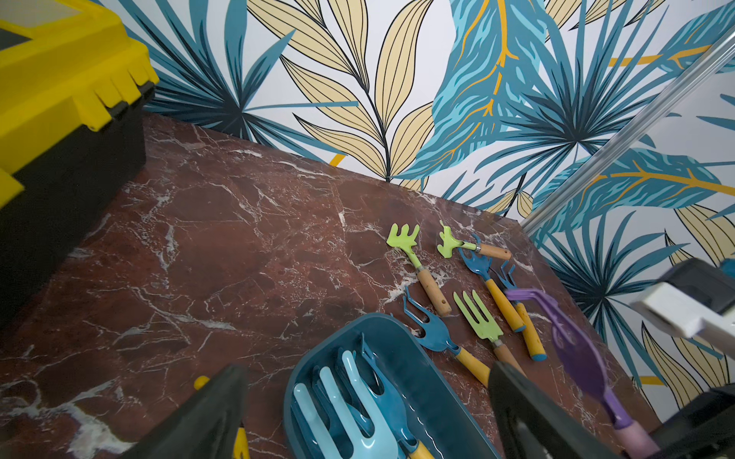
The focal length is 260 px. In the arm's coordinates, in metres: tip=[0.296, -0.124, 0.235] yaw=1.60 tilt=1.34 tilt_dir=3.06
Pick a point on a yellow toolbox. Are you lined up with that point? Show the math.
Yellow toolbox: pixel (77, 75)
Spot straight below the gripper: below the picture
Gap right in the picture: about -0.244 m
Gap up in the picture: about 0.208 m
Picture right, in the arm's axes = (cos(yaw), sin(yaw)) = (cos(1.60), sin(1.60)) = (-0.029, 1.000)
Picture up, in the arm's axes = (-sin(yaw), cos(yaw)) = (-1.000, -0.029)
Move = gap right * picture right + gap up * picture up = -0.244 * (-0.029, 1.000) + 0.208 * (-1.000, -0.029) = (-0.201, -0.250) m
New position = tip + move = (0.296, -0.124) + (-0.201, -0.250) = (0.095, -0.374) m
Length of the move = sqrt((-0.201)^2 + (-0.250)^2) = 0.321 m
Lined up (within 0.02 m)? 0.321 >= 0.02, so no
